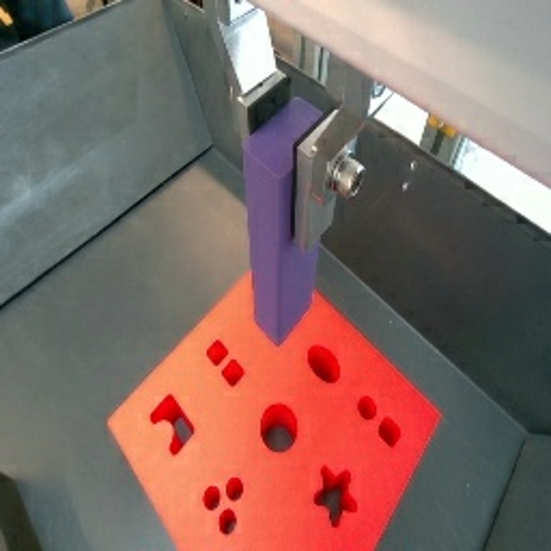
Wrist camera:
camera depth of the spot at pixel x=80, y=246 (centimeters) = 48.6
estimated depth of the spot at pixel x=517, y=319 (centimeters) = 32.8
the spot at pixel x=461, y=384 depth from viewpoint (centimeters) = 39.2
camera-to-spot at pixel x=160, y=446 distance (centimeters) = 31.2
dist the spot at pixel x=24, y=416 to the spot at pixel x=80, y=246 (centimeters) = 18.8
direct distance the spot at pixel x=295, y=252–the spot at pixel x=160, y=446 (centimeters) = 22.8
estimated 3D distance, the spot at pixel x=517, y=319 to the spot at pixel x=461, y=384 (centimeters) = 9.3
